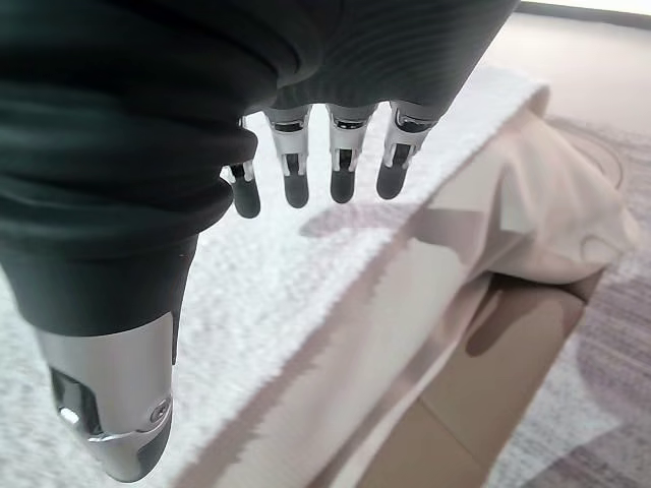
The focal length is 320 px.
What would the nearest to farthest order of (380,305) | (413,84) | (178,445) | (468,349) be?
(413,84)
(178,445)
(380,305)
(468,349)

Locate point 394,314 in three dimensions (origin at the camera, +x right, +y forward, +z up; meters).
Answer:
(0.063, 0.241, -0.043)

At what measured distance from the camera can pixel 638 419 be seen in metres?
0.545

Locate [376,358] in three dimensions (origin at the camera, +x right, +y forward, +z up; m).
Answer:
(0.050, 0.241, -0.075)

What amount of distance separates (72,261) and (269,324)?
15.0 centimetres

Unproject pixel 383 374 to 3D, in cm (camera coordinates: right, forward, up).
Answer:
(5.8, 25.3, -9.1)

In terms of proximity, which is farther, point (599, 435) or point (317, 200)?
point (599, 435)

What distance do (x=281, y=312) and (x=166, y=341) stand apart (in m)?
0.130

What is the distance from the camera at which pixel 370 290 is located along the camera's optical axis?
0.721ft

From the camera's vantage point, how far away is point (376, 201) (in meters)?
0.241

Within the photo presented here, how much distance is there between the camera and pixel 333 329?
204 mm

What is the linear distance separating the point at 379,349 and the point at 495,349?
8.50 inches

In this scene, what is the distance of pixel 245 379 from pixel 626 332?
80.8cm

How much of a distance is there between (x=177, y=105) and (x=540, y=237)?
1.300ft

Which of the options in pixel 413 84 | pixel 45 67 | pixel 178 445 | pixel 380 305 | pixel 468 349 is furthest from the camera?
pixel 468 349

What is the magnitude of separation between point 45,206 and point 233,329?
155mm

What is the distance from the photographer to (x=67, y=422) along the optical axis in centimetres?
6.4

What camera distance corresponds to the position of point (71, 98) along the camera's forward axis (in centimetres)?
4.0

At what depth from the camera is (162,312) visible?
2.53 inches

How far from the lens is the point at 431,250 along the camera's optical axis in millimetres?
256

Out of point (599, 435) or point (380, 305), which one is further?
point (599, 435)

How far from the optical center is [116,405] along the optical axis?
6.4 cm

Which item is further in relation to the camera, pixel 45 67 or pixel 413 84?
pixel 413 84
